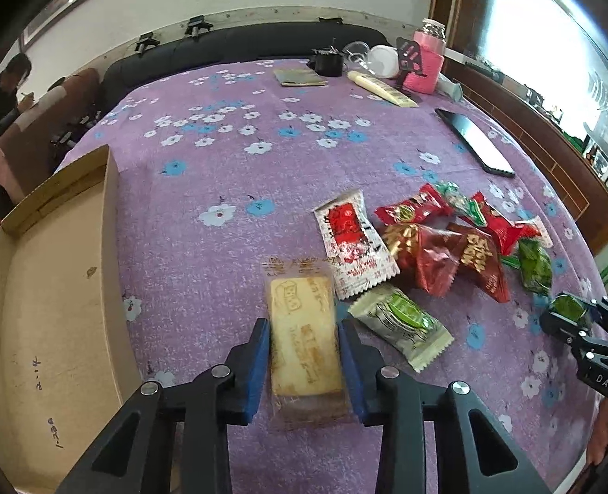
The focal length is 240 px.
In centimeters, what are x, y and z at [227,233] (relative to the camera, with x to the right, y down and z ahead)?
(-5.2, -1.0, 16.0)

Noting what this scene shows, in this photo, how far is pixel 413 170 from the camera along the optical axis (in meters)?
0.218

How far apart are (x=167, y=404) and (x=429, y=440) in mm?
128

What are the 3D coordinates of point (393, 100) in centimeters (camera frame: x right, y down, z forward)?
(14.4, -23.9, 32.2)

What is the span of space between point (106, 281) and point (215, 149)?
0.558ft

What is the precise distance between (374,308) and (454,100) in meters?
0.554

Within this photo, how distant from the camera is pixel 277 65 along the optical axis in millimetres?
440

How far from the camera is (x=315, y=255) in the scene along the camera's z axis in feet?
0.501

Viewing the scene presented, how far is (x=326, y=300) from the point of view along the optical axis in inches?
4.85

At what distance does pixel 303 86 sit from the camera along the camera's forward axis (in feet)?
1.137

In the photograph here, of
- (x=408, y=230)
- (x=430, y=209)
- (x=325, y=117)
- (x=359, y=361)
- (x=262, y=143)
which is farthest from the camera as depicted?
(x=325, y=117)

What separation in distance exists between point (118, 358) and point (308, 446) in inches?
3.97

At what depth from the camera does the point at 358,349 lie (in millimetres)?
89

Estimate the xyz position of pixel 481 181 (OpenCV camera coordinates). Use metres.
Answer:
(0.212, -0.083, 0.225)

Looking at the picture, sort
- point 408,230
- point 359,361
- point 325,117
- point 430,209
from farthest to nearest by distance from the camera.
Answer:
point 325,117, point 430,209, point 408,230, point 359,361

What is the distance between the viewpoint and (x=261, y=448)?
8.5 centimetres

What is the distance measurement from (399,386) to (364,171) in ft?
0.607

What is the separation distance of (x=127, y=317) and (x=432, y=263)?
184 millimetres

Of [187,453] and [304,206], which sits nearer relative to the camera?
[187,453]

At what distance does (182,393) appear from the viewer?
0.064 meters

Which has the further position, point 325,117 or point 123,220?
point 325,117

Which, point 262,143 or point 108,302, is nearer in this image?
point 108,302

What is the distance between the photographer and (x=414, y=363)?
0.319ft
